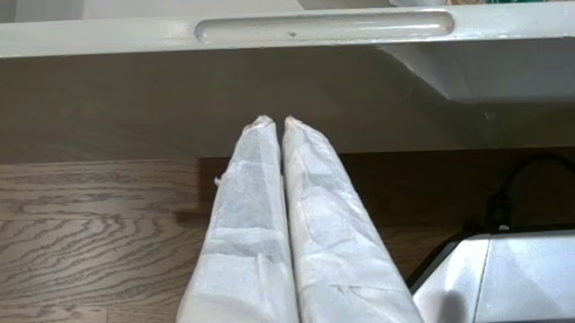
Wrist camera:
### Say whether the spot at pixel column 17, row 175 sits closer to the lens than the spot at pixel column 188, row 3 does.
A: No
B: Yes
A

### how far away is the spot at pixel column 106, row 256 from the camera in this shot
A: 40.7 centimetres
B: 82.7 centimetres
B

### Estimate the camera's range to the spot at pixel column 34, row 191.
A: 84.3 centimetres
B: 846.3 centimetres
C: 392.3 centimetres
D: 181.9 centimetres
A

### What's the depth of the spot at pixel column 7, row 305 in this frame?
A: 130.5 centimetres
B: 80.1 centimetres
B

